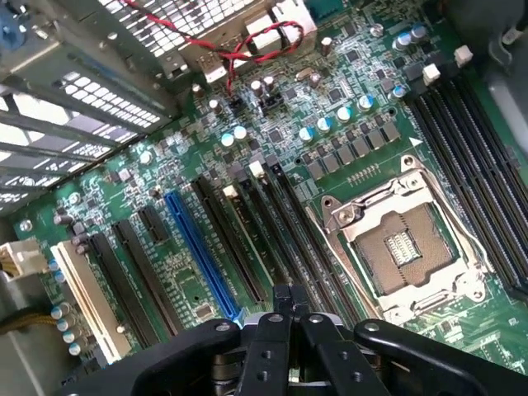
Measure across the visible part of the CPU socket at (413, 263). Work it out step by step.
Physical size ≈ 8.3 cm
Edge pixels: (377, 188), (435, 307)
Size in the image = sqrt((435 - 377)^2 + (307 - 188)^2) = 132 px
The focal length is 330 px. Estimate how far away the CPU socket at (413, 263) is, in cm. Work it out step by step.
Depth = focal length * physical size / size in the image = 330 * 8.3 / 132 = 20.8 cm
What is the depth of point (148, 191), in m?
0.21
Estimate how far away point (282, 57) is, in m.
0.21
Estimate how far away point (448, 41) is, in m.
0.20
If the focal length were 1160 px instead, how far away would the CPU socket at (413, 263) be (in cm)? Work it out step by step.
Depth = focal length * physical size / size in the image = 1160 * 8.3 / 132 = 72.9 cm
